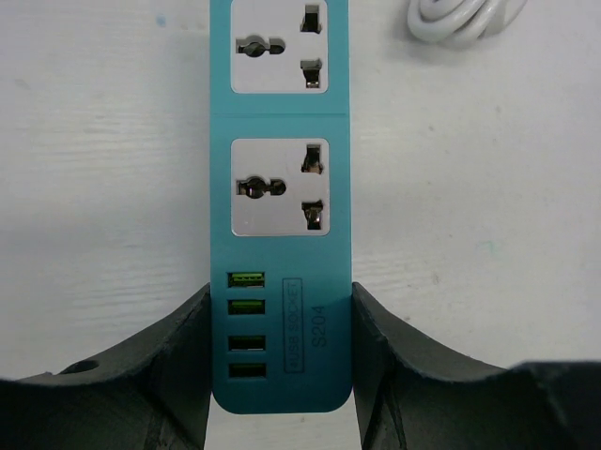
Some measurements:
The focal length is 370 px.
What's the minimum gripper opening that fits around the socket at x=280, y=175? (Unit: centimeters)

3.2 cm.

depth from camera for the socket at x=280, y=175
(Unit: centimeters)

12.2 cm.

